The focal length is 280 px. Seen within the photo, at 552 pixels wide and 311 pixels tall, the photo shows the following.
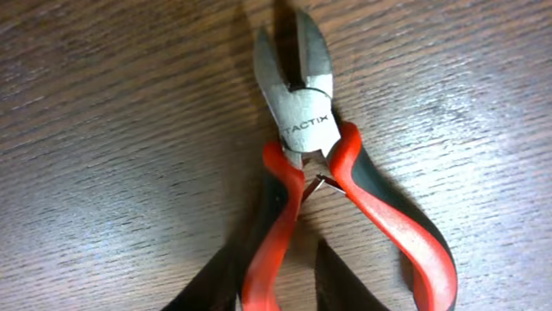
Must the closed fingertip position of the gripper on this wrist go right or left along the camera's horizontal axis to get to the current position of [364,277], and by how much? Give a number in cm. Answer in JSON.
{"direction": "right", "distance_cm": 3.4}

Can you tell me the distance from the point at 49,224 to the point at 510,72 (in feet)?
0.464

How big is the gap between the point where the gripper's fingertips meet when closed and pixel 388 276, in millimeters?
44

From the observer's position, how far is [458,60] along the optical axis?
6.6cm

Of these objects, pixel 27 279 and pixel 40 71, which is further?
pixel 27 279

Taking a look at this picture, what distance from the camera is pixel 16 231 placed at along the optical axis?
9.4 centimetres

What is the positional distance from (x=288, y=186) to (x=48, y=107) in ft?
0.220

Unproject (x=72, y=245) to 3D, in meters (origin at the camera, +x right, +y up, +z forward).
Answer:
(-0.070, -0.032, 0.097)

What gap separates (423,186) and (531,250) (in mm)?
50

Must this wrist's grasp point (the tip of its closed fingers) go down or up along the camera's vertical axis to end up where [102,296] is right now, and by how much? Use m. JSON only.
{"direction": "down", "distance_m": 0.021}

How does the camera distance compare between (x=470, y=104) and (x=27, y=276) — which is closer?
(x=470, y=104)

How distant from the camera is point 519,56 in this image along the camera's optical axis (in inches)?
2.59

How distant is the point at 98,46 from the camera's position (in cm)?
6.6

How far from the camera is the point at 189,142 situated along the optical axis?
78 mm

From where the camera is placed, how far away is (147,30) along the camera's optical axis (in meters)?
0.064

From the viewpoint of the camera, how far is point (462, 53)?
6.6 cm

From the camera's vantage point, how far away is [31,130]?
0.252 ft

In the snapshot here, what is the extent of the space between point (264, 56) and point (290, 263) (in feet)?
0.232

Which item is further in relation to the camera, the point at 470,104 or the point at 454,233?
the point at 454,233

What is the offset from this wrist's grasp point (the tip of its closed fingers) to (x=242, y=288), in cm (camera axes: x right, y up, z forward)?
(-0.9, -0.7, -0.8)

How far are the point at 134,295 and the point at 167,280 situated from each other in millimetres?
17

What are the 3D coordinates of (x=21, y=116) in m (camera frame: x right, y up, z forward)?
(-0.068, 0.010, 0.075)

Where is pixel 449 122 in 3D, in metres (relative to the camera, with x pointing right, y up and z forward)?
(0.047, 0.009, 0.074)

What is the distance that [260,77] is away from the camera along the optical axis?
0.065 metres

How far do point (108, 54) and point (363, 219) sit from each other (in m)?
0.085
